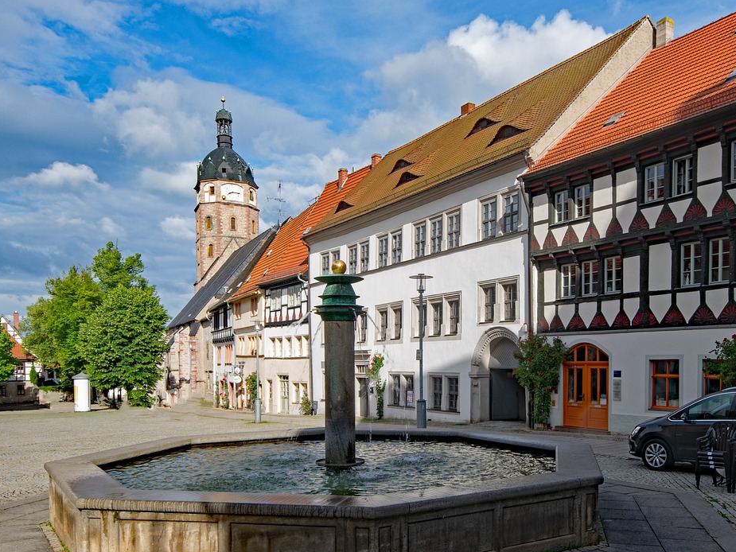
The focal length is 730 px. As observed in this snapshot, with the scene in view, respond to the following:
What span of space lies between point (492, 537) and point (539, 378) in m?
17.0

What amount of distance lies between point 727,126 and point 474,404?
43.4 ft

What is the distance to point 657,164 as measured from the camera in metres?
20.4

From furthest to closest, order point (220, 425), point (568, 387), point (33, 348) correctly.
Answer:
point (33, 348) → point (220, 425) → point (568, 387)

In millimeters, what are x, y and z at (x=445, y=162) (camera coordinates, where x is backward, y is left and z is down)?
(-30885, -3297, -4774)

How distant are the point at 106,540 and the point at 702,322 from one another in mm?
16281

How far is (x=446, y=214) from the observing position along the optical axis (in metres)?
29.3

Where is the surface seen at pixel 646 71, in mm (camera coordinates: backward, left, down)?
(-24976, -9636, -7094)

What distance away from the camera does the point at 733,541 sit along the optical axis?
7538mm

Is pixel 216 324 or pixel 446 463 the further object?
pixel 216 324

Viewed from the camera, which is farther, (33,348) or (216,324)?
(33,348)

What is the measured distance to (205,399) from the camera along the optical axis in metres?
69.6

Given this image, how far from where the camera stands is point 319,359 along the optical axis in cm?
3987

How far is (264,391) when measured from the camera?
156 feet

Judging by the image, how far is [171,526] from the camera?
652cm

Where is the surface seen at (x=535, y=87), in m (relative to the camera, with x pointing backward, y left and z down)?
(-29.92, -6.90, -7.73)

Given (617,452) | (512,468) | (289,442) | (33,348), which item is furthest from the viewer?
(33,348)

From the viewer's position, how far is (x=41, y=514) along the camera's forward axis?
10.0 m

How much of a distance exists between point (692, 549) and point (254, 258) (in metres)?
54.7

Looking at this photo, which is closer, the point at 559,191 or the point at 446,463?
the point at 446,463

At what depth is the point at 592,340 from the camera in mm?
21932

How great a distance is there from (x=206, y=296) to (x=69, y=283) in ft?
50.4

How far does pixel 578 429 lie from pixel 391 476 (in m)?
14.9
